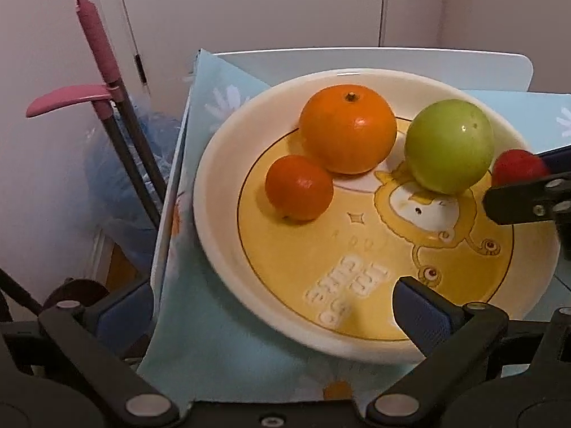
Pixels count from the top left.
**Question:** distance from the small tangerine at (299, 188) to the green apple at (449, 146) in centimetres? Number only.
**Answer:** 8.3

**Question:** Where along the depth axis is the cream plate at (211, 192), counting from the camera in centimetres? Number only.
**Answer:** 21.8

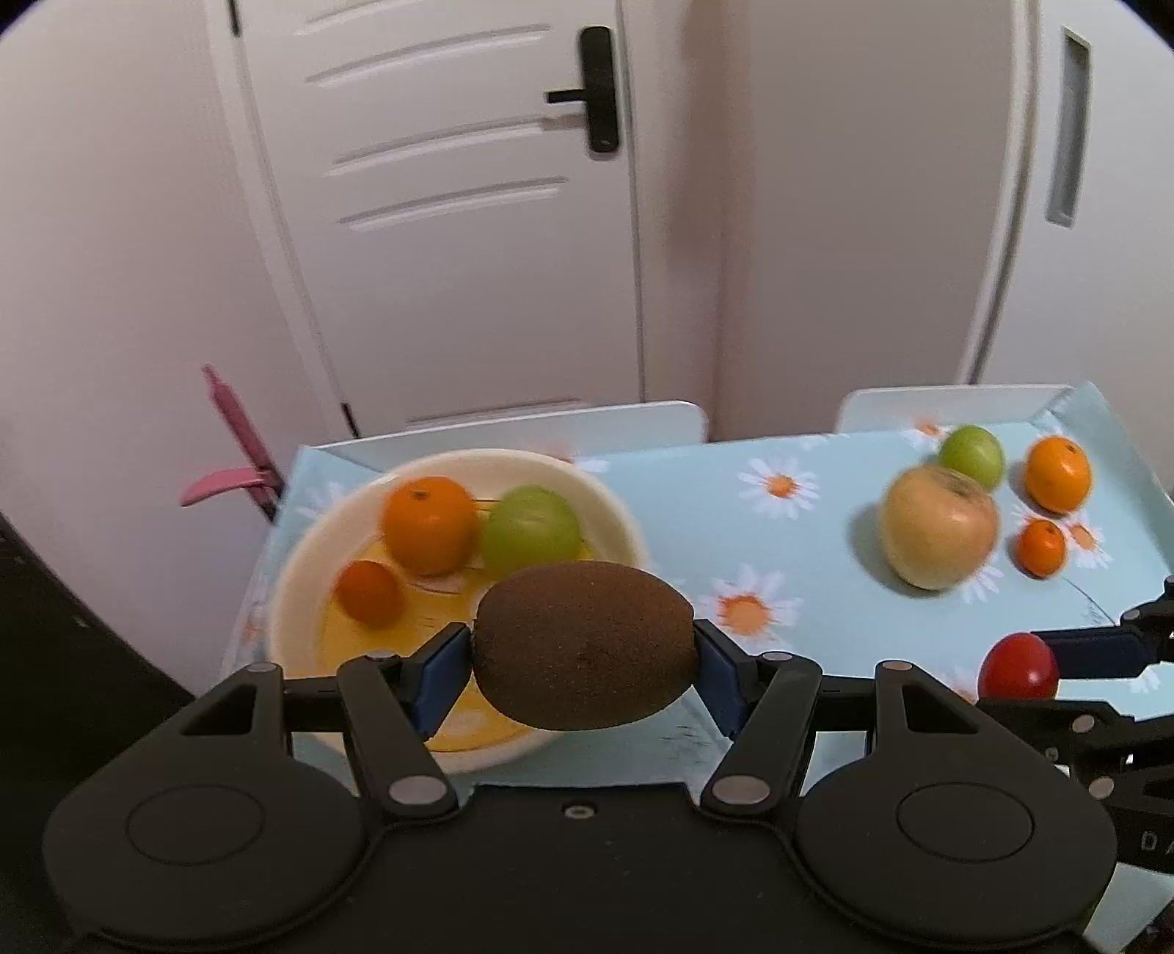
**Question:** distance from the brown kiwi at (582, 645) to the green fruit at (531, 529) in centimetres? Number only.
**Answer:** 13.5

**Question:** Where along the depth axis is the green fruit at (531, 529), counting from the camera in centimetres? Number only.
**Answer:** 25.6

